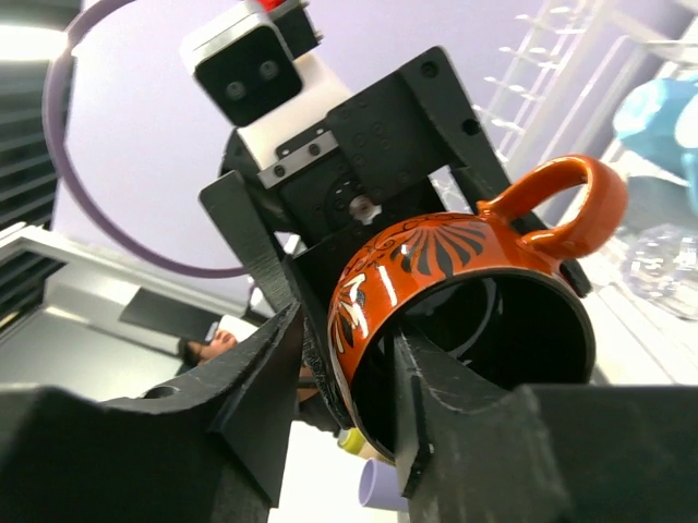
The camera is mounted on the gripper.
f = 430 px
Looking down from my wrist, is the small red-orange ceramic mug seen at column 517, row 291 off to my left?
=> nope
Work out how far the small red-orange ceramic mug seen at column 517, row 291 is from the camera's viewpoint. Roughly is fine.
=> 0.15 m
